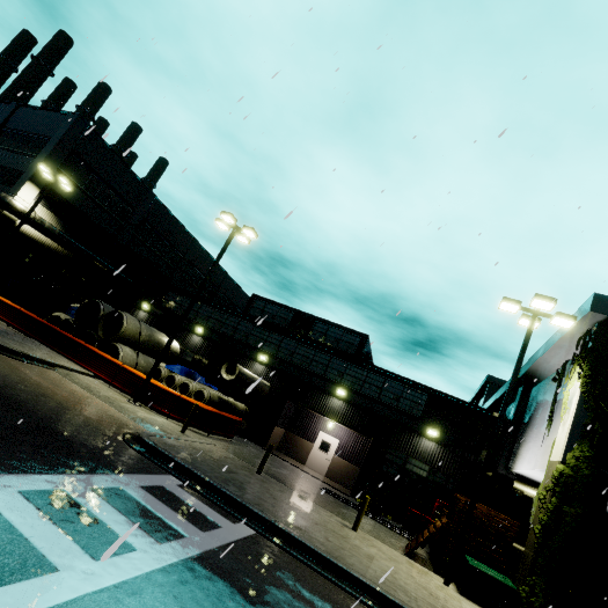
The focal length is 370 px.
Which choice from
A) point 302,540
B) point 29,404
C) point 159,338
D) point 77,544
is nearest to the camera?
point 77,544

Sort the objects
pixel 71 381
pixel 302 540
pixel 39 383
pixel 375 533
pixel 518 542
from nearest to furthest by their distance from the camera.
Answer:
pixel 302 540 < pixel 39 383 < pixel 375 533 < pixel 71 381 < pixel 518 542

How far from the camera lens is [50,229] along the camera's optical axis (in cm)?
2691

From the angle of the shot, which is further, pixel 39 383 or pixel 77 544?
pixel 39 383

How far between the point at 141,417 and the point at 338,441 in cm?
1398

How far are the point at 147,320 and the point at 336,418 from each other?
17.7 m

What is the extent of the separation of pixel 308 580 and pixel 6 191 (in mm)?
31514

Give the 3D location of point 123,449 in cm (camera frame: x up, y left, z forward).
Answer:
(-402, 493, 992)

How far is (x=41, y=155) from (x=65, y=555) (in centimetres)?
3034

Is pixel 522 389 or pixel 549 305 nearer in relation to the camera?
pixel 549 305

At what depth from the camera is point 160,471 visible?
9591 mm

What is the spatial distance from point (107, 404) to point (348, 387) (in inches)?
559

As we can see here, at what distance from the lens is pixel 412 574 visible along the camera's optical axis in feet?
34.2

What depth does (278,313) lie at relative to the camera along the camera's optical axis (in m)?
31.1

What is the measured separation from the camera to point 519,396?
2141 cm

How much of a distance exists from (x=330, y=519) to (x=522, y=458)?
1122 cm

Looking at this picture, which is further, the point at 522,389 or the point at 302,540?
the point at 522,389

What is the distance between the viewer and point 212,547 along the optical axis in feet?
22.2

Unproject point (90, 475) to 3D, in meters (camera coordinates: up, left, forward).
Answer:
(-3.49, 4.31, 7.33)

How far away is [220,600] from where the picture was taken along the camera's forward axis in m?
5.22

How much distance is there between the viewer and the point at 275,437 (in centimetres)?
2447

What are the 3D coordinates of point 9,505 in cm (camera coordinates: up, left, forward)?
(-285, 413, 507)

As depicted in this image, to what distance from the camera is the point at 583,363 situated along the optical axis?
12.4 meters
